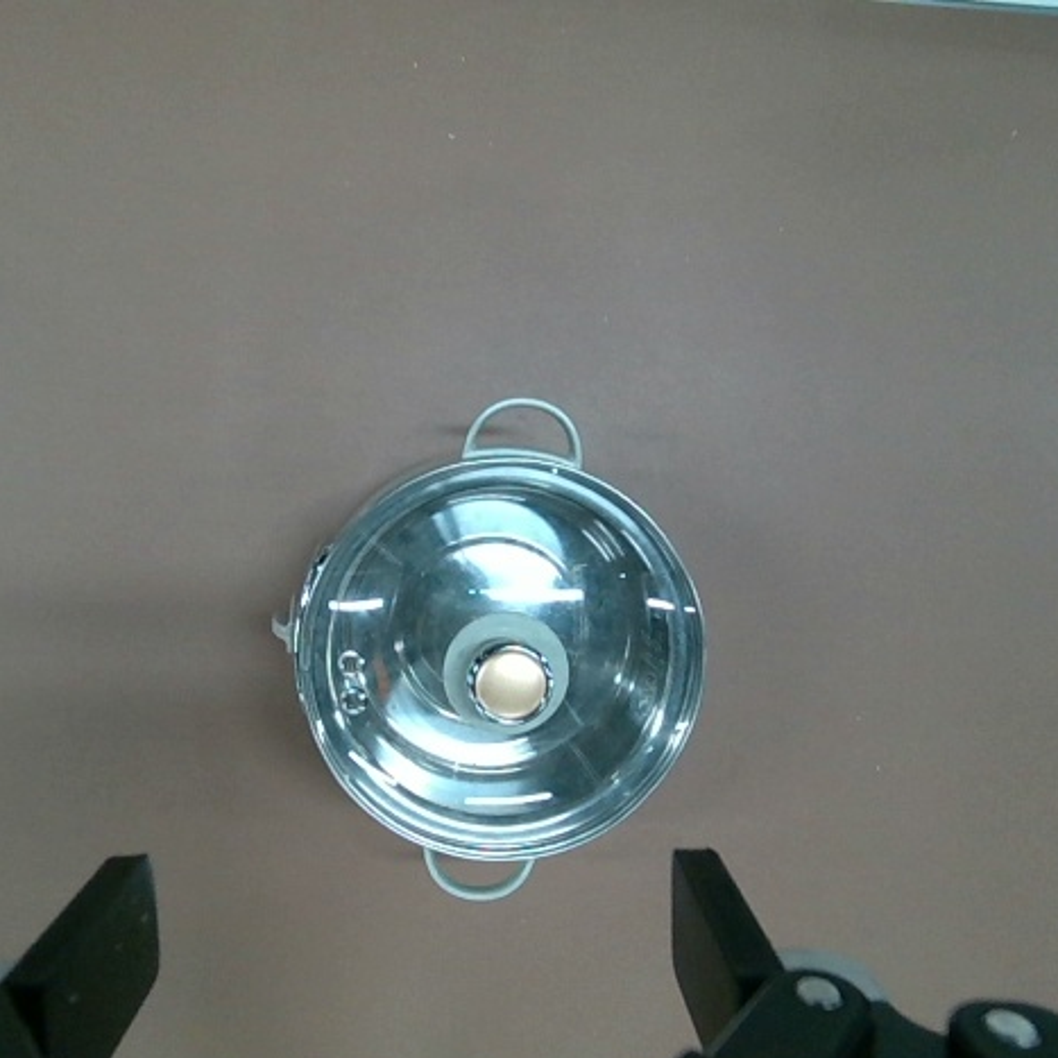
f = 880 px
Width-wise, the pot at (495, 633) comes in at 24.6 centimetres.
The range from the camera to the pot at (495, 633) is 48.5 centimetres.
